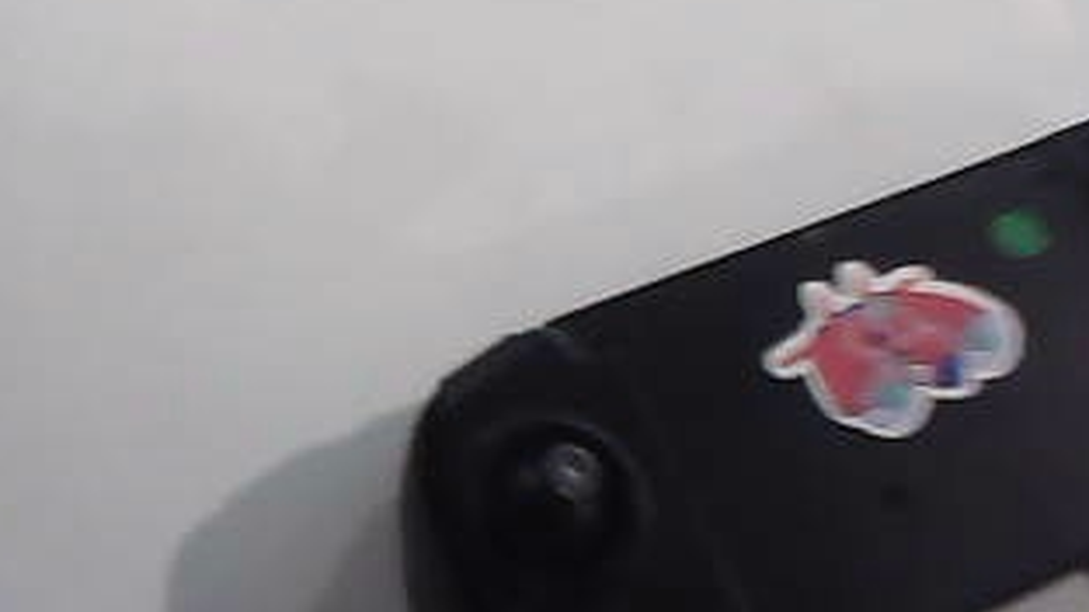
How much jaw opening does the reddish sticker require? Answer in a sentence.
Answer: My estimate is 3.7 cm.
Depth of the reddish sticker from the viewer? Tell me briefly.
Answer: 30.5 cm from the camera.
